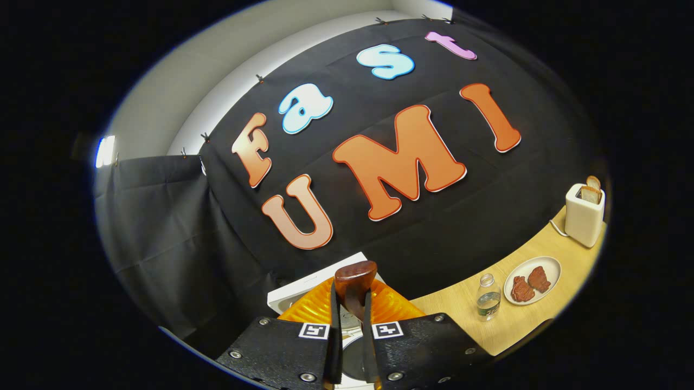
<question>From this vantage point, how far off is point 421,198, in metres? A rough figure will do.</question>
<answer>That's 0.52 m.</answer>
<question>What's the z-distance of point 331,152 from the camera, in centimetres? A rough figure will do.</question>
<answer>Its depth is about 57 cm.</answer>
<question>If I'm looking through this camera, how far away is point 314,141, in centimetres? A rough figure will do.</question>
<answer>58 cm or so.</answer>
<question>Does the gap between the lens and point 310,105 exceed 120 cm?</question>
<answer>no</answer>
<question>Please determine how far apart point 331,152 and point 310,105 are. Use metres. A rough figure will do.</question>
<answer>Just about 0.24 m.</answer>
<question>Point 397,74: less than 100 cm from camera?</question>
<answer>yes</answer>
